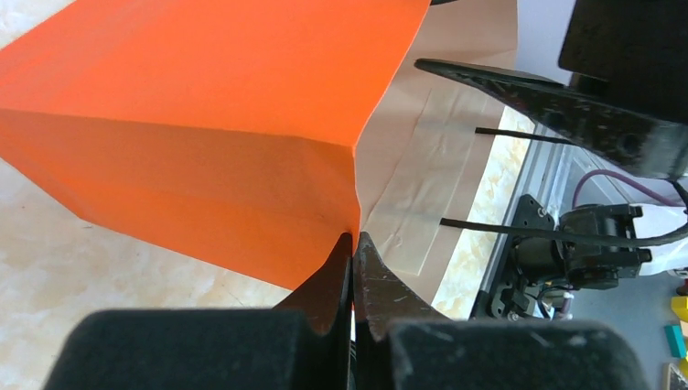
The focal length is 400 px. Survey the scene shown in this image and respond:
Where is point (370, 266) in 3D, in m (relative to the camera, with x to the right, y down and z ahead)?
(0.007, 0.020, 0.108)

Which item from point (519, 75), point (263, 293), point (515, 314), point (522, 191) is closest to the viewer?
point (519, 75)

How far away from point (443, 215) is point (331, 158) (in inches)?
5.99

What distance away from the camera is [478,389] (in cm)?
3.0

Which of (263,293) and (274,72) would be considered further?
(263,293)

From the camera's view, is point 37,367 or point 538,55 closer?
point 37,367

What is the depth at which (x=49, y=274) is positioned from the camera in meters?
0.28

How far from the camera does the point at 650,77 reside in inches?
5.82

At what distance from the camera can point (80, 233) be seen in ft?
0.97

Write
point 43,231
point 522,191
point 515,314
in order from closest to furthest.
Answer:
point 43,231 → point 515,314 → point 522,191

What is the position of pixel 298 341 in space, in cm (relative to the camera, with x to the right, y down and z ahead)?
(-0.4, 1.3, 3.5)

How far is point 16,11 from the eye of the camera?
31.4 cm

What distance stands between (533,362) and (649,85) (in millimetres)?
167

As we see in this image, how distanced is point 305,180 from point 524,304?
47.3 centimetres

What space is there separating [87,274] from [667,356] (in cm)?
83.3

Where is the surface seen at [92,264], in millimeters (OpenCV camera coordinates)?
(-185, 51, 294)

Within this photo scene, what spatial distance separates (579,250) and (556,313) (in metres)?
0.16

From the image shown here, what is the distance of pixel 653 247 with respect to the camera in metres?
0.38

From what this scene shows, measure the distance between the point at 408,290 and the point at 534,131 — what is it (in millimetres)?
635

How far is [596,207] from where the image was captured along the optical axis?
1.396 feet

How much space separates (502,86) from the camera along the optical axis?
18.0 cm

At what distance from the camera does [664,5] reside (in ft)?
0.47

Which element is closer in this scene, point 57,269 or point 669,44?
point 669,44
